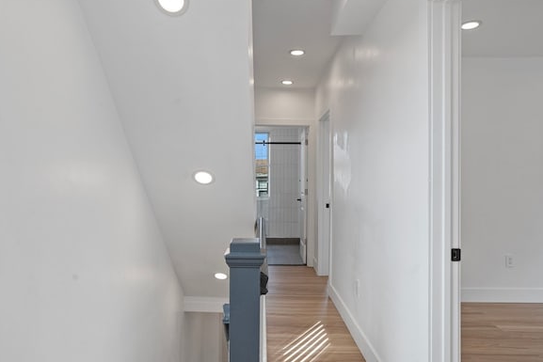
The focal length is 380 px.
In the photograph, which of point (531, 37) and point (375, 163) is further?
point (531, 37)

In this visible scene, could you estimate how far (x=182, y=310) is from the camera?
3532 millimetres

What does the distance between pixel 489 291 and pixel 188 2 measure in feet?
12.7

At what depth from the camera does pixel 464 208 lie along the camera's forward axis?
3855 millimetres

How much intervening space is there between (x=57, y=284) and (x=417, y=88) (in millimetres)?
1784

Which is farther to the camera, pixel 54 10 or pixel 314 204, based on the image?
pixel 314 204

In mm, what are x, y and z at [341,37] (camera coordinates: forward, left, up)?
(3580, -650, 1348)

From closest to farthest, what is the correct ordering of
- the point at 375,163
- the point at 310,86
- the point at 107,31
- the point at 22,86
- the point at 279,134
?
1. the point at 22,86
2. the point at 107,31
3. the point at 375,163
4. the point at 310,86
5. the point at 279,134

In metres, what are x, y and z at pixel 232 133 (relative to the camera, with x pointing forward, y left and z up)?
(2.18, 0.22, 0.28)

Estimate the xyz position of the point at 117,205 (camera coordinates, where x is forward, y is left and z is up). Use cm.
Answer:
(197, 81, -13)

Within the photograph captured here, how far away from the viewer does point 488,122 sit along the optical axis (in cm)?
382

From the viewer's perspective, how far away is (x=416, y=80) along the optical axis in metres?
1.88

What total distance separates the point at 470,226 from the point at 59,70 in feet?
12.4

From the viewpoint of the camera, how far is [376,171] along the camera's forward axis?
2.56m

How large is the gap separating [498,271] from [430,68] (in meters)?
2.99

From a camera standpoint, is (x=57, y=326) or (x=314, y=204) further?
(x=314, y=204)

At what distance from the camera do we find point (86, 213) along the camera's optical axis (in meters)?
1.62

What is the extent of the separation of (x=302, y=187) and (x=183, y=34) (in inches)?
174

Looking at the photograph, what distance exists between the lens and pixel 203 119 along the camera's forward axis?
2.11m

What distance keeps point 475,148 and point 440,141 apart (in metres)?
2.48

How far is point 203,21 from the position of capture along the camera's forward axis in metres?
1.69

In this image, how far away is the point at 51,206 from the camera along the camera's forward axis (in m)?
1.35

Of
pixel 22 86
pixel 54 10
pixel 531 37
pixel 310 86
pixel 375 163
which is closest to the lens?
pixel 22 86
